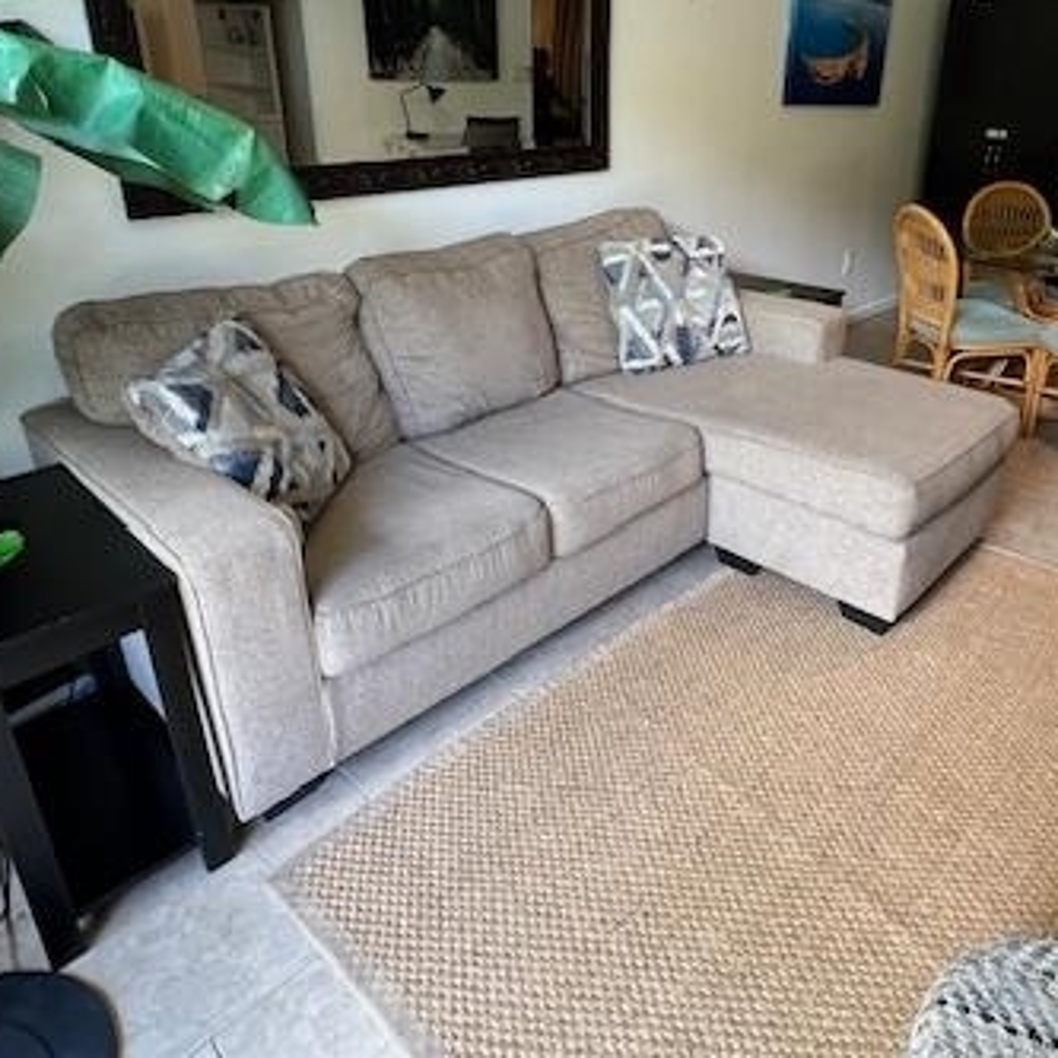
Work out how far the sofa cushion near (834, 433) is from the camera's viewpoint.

8 ft

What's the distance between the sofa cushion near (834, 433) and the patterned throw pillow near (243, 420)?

4 ft

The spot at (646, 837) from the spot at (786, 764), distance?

1 ft

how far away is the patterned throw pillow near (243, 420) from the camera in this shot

6 ft

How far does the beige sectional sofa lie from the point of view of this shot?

7 ft

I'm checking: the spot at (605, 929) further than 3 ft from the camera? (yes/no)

yes

